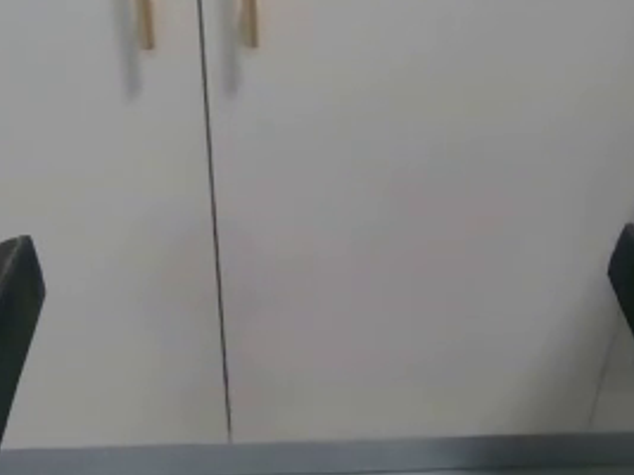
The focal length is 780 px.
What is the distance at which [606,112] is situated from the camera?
0.67 metres

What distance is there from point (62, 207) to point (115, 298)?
0.10m

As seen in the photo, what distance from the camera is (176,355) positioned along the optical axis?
76.7cm

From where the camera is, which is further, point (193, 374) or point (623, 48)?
point (193, 374)

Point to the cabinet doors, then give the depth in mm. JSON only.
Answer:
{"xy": [416, 141], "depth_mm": 662}

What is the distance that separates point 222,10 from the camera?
0.59 metres

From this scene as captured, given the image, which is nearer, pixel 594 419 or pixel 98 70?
pixel 98 70

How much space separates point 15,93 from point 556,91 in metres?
0.43

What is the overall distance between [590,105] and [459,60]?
121 millimetres

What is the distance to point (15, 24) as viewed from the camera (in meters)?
0.58

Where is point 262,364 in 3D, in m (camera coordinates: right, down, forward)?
(-0.056, 0.131, 0.785)

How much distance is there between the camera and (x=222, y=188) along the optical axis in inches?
26.44

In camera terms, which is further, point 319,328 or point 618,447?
point 618,447

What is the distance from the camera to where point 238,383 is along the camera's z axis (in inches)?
31.39

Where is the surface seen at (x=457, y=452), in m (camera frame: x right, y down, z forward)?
(0.172, 0.266, 0.950)

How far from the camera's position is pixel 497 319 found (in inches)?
30.51

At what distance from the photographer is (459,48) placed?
62.2 centimetres

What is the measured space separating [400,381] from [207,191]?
0.30m
